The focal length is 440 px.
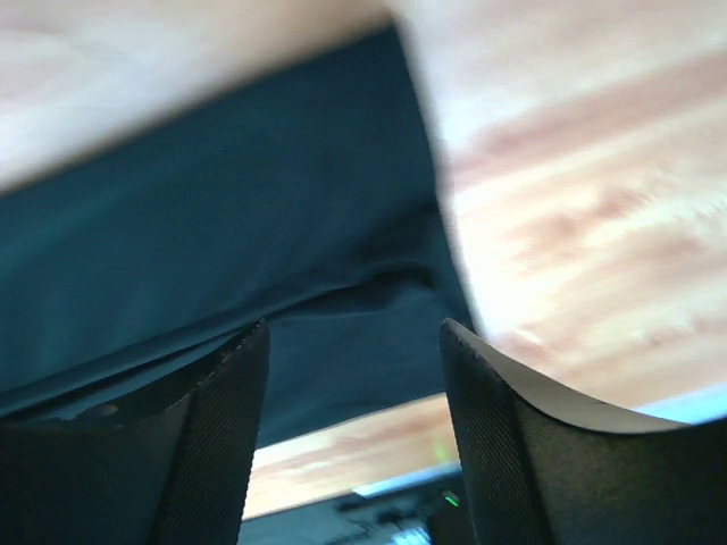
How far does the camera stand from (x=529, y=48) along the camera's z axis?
167 millimetres

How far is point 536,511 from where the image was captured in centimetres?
7.2

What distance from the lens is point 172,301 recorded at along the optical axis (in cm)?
22.5

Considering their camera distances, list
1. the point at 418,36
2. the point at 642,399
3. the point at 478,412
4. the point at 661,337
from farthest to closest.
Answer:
1. the point at 642,399
2. the point at 661,337
3. the point at 418,36
4. the point at 478,412

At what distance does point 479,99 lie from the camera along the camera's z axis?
0.177 m

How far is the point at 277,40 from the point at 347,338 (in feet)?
0.521

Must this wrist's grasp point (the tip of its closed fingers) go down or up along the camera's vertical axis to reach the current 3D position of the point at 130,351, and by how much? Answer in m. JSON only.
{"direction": "down", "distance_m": 0.024}

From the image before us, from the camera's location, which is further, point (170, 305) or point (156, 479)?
point (170, 305)

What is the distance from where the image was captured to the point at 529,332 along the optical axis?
10.56 inches

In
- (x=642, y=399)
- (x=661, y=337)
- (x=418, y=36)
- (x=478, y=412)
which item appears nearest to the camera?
(x=478, y=412)

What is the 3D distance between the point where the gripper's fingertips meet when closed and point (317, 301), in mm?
88

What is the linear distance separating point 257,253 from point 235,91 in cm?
7.6

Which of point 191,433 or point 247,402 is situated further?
point 247,402

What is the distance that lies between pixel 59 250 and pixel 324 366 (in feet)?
0.496

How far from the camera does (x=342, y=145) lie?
0.603 ft

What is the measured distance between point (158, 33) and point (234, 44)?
0.085 feet

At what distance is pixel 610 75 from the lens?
0.176 meters

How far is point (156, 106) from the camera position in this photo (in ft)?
0.547

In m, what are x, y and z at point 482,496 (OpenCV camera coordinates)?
(0.029, 0.053, 0.103)

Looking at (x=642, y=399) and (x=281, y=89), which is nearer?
(x=281, y=89)

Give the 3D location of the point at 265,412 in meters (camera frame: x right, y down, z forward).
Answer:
(-0.062, 0.094, 0.291)

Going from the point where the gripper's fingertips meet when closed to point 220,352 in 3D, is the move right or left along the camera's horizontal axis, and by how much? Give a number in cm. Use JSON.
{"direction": "left", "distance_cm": 3.4}

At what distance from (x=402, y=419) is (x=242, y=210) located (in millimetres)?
195

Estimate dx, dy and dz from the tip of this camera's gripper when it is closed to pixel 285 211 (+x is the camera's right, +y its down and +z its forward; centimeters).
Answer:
(-3.2, -4.7, 5.1)

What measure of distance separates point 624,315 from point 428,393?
0.431ft

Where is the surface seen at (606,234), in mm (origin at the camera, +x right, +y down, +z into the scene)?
(129, -19, 227)

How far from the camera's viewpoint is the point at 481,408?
0.103 m
